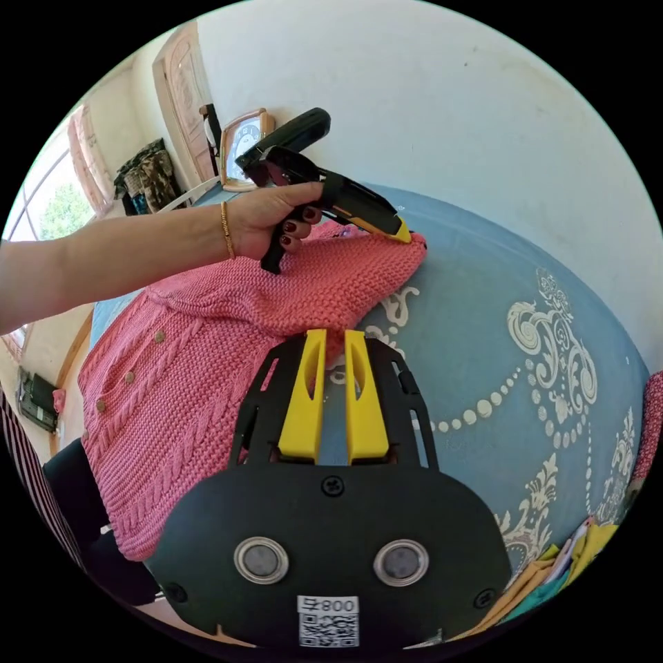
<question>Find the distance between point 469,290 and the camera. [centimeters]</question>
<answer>approximately 27.5cm</answer>
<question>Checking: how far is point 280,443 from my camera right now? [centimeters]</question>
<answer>approximately 6.1cm</answer>
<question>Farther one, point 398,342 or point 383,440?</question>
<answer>point 398,342</answer>
